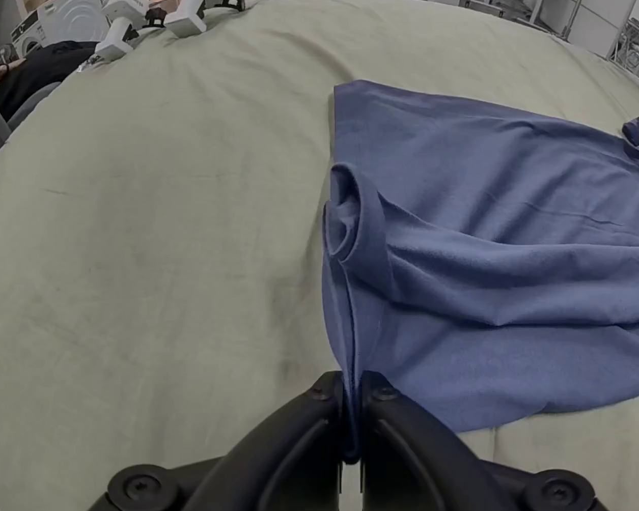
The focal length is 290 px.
Query: Checking: how far is point [415, 141] from my camera right now?
Result: 0.225 metres
Query: What's the depth to point [608, 211]?
Result: 0.179 metres
Query: distance from camera to point [256, 382]?
Result: 0.146 metres
Query: Point [298, 108] closer than point [166, 219]? (Y/N)
Result: N
Query: Please give distance of point [256, 382] from point [232, 27].
Result: 0.618 metres
